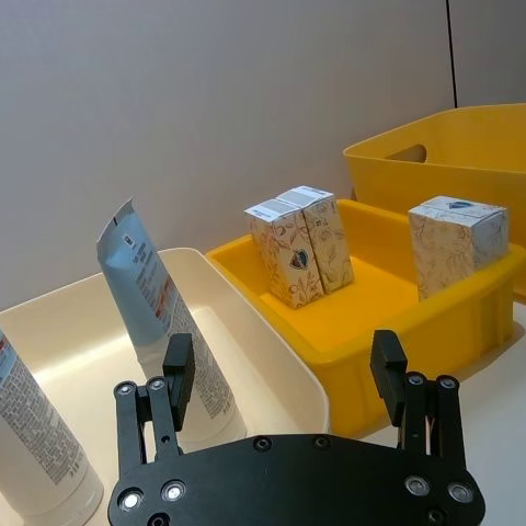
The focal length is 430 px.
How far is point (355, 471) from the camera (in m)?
0.116
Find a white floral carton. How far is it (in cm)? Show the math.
Pixel: (458, 235)
Edges: (413, 250), (508, 237)
Size in pixels = √((508 − 413)² + (250 − 237)²) = 96 px
Physical size ≈ 6.6 cm
Distance = focal length × physical size ÷ size in pixels = 430 × 6.6 ÷ 96 = 29.6 cm
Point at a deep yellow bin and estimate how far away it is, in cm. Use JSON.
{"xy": [446, 331], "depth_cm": 28.2}
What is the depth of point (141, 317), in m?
0.230
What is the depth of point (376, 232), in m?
0.443
